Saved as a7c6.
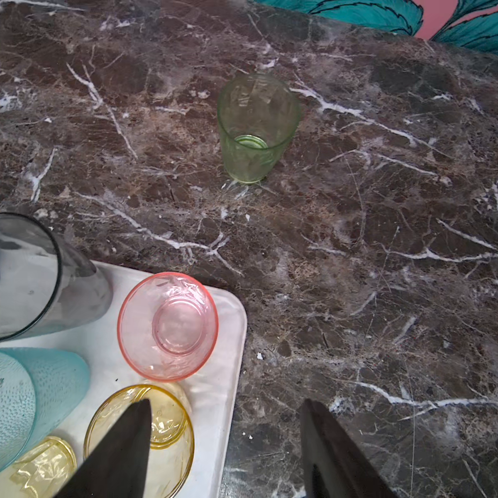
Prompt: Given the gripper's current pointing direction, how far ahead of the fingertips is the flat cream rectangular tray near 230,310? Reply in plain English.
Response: Only counting the approach direction, the flat cream rectangular tray near 230,310 is forward of the fingertip plane by 8.0 in.

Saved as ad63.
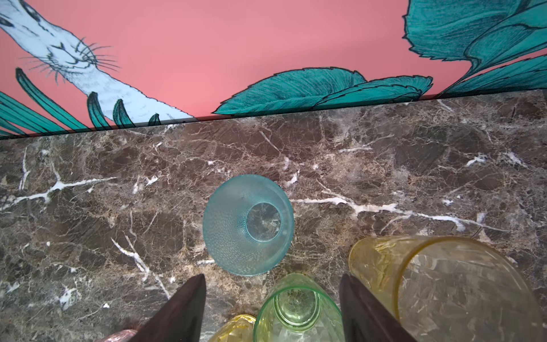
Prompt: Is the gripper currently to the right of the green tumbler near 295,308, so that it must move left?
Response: no

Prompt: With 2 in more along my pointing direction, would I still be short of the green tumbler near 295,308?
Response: yes

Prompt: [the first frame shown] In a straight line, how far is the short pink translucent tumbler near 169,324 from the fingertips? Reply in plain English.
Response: The distance separating the short pink translucent tumbler near 169,324 from the fingertips is 9.2 in.

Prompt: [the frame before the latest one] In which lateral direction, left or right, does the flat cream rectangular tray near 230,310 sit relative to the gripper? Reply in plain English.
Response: The side of the gripper that the flat cream rectangular tray near 230,310 is on is the right.

